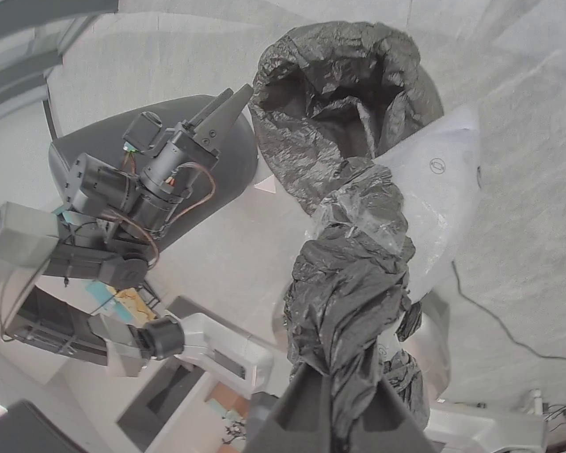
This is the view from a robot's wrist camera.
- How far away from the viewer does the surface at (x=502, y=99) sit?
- roughly 25.0 centimeters
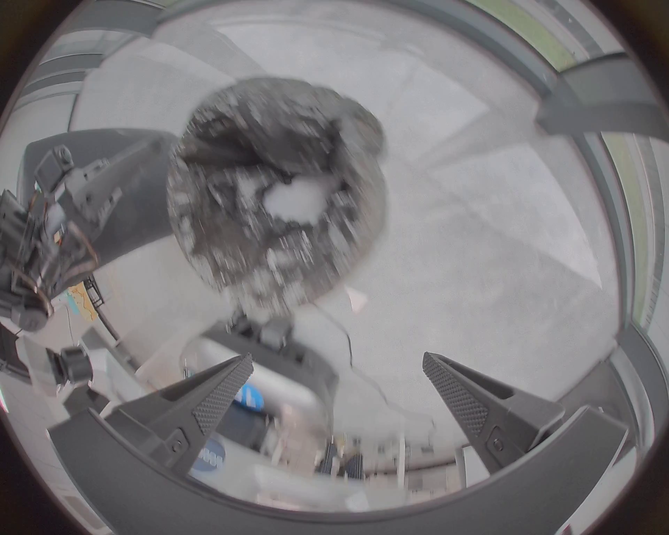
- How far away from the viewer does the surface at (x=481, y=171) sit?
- roughly 27.1 centimeters
